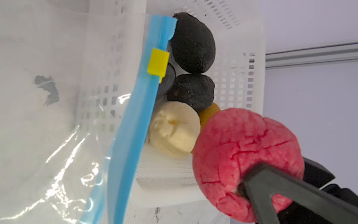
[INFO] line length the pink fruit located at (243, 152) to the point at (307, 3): 20.2 in
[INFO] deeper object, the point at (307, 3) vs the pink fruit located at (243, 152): the point at (307, 3)
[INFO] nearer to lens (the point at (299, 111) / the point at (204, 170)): the point at (204, 170)
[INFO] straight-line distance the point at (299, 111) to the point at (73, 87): 25.1 in
